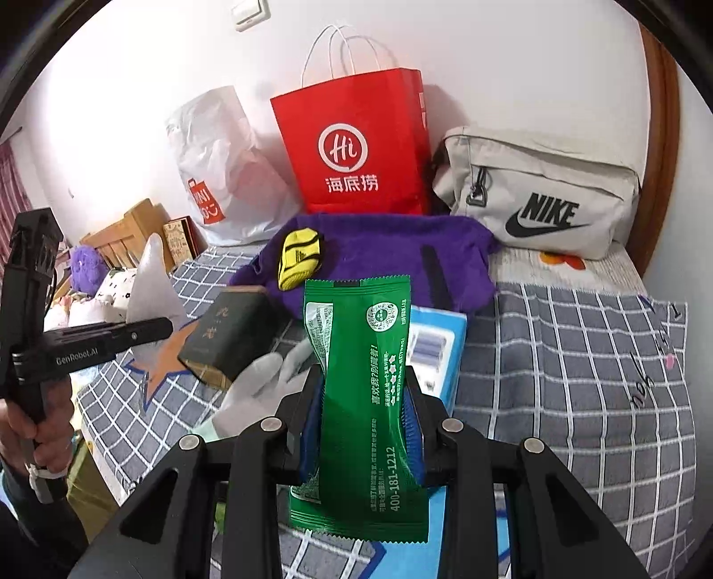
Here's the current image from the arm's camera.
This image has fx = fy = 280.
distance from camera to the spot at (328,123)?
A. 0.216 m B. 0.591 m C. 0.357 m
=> C
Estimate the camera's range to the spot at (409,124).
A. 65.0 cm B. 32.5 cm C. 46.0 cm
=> B
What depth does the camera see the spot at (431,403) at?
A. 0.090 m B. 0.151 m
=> A
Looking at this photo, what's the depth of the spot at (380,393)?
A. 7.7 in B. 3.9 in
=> B
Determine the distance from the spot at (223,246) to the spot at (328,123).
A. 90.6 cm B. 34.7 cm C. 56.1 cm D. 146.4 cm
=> B
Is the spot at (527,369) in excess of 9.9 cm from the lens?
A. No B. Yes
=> B
